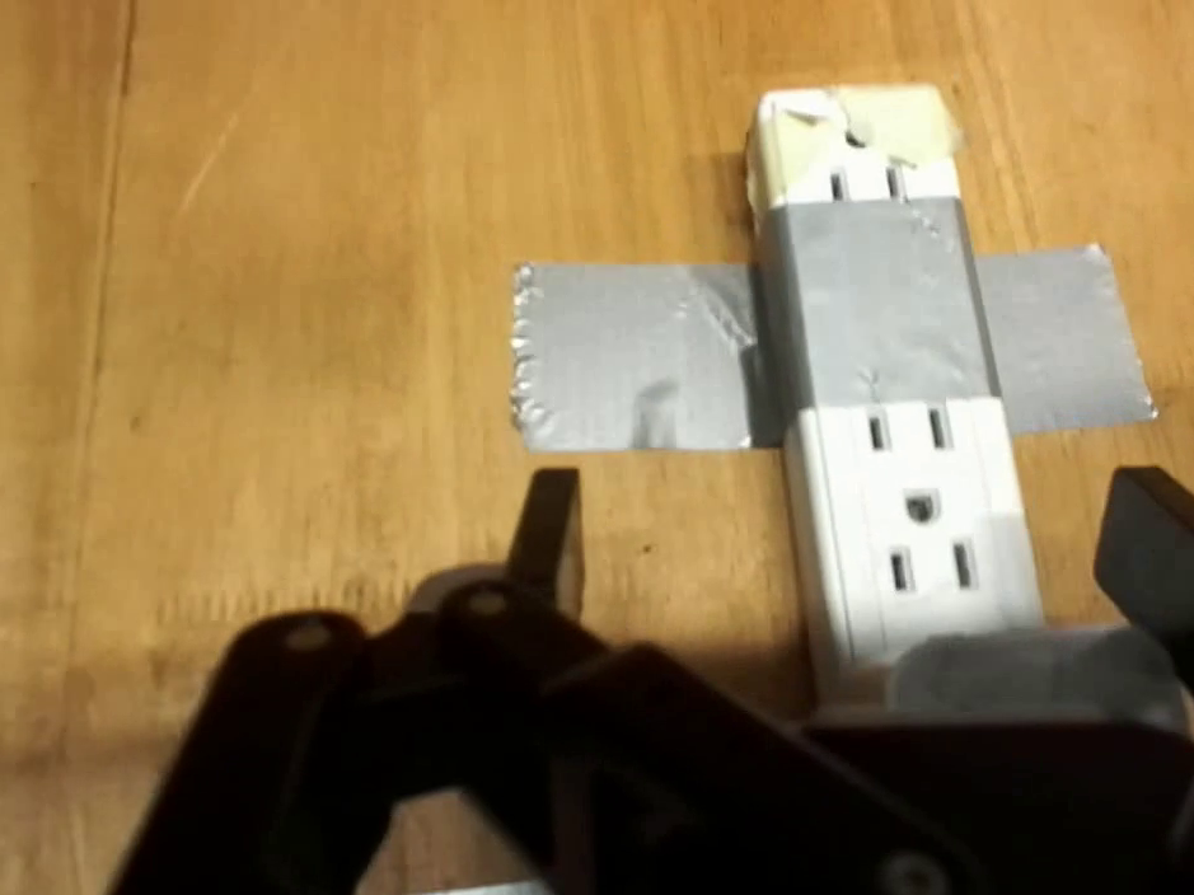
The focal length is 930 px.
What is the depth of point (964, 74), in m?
0.26
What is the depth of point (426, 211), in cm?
23.6
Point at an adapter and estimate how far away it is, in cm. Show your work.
Location: (878, 488)
Opposite edges: (780, 406), (994, 368)
Span in pixels = √((994 - 780)² + (406 - 368)²) = 217 px
Real span ≈ 4.7 cm
Depth = focal length × real span / span in pixels = 930 × 4.7 / 217 = 20.1 cm
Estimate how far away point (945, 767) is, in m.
0.09
